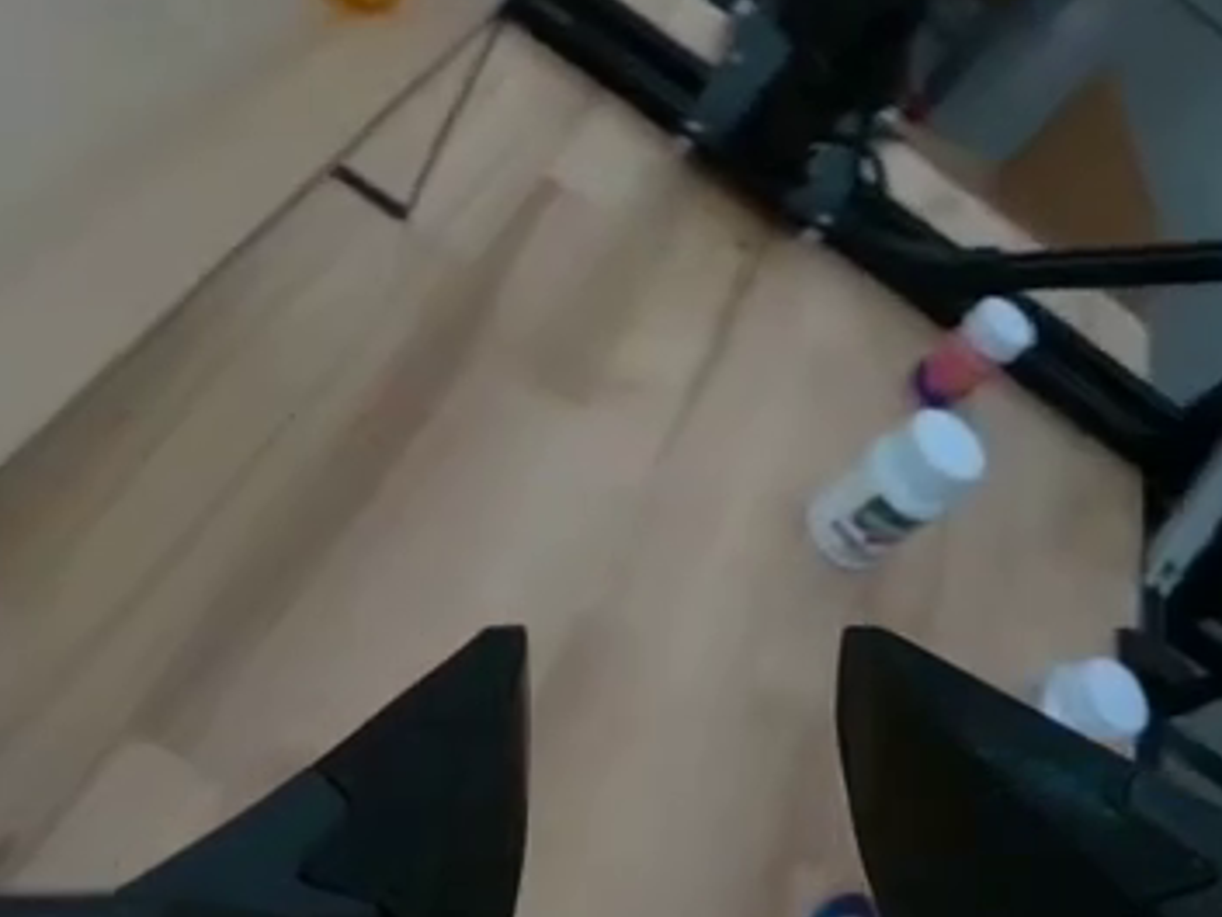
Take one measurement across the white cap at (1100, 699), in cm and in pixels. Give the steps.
Actual span ≈ 4.8 cm
Edge pixels: (1043, 699), (1143, 699)
Apparent span = 1143 - 1043 = 100 px
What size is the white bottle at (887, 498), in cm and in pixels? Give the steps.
Actual span ≈ 10.5 cm
Edge pixels: (826, 556), (968, 423)
Apparent span = √((968 - 826)² + (556 - 423)²) = 195 px
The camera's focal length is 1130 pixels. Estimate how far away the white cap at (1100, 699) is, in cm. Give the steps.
Distance = focal length · actual span / apparent span = 1130 · 4.8 / 100 = 54.2 cm
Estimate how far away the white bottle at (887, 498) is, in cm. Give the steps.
Distance = focal length · actual span / apparent span = 1130 · 10.5 / 195 = 60.8 cm
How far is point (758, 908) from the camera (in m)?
0.495
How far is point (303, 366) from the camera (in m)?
0.534
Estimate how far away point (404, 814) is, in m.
0.068
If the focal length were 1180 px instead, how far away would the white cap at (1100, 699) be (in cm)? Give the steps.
Distance = focal length · actual span / apparent span = 1180 · 4.8 / 100 = 56.6 cm
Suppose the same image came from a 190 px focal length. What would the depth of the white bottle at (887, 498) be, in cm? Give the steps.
Distance = focal length · actual span / apparent span = 190 · 10.5 / 195 = 10.2 cm
